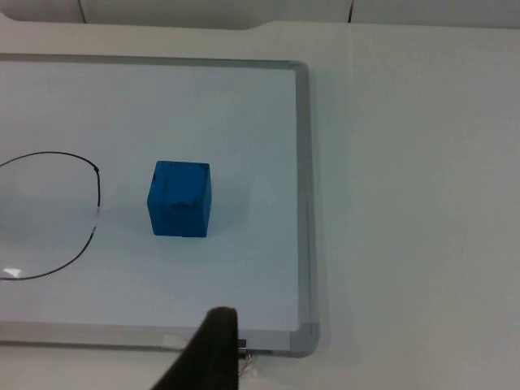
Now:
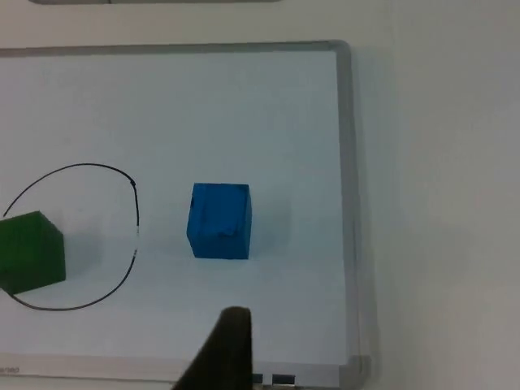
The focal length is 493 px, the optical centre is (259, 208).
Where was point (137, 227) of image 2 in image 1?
[98, 207]
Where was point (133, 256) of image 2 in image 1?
[92, 233]
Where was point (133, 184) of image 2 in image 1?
[97, 170]
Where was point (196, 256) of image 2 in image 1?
[155, 233]
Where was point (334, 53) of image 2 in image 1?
[293, 71]
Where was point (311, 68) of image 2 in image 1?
[272, 83]
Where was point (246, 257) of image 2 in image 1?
[204, 235]
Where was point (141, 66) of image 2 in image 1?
[113, 73]
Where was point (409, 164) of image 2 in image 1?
[360, 163]
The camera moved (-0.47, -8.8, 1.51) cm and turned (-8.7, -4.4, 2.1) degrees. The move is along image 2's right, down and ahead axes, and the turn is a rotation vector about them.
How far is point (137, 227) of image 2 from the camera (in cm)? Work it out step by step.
Same point in image 1: (98, 207)
Lens distortion: small
With the camera's turn undone = (98, 207) rotated by (8.7, 4.4, -2.1) degrees = (136, 138)
Parallax in y = 138 - 227 = -89 px
Pixels from centre = 138 - 208 = -70 px
Depth = (focal length × move down - pixels from centre × move ahead) / parallax = (493 × (-8.8) - (-70) × 1.51) / (-89) = (-4338.4 - (-105.7)) / (-89) = -4232.7 / (-89) = 47.6 cm
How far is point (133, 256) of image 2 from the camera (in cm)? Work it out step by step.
Same point in image 1: (92, 233)
Lens distortion: small
With the camera's turn undone = (92, 233) rotated by (8.7, 4.4, -2.1) degrees = (132, 164)
Parallax in y = 164 - 256 = -92 px
Pixels from centre = 164 - 208 = -44 px
Depth = (focal length × move down - pixels from centre × move ahead) / parallax = (493 × (-8.8) - (-44) × 1.51) / (-92) = (-4338.4 - (-66.44)) / (-92) = -4271.96 / (-92) = 46.4 cm
